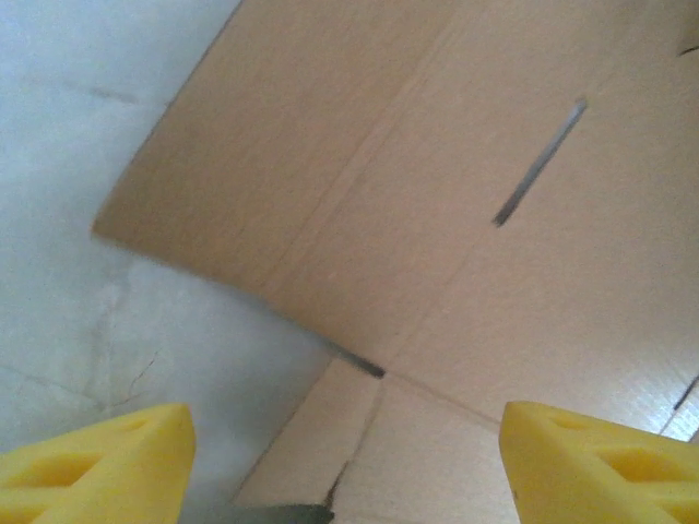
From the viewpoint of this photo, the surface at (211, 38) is 0.103 meters away.
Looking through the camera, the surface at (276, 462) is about 0.117 meters away.
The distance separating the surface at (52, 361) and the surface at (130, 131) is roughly 0.052 meters.
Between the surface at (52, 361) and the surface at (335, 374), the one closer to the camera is the surface at (52, 361).
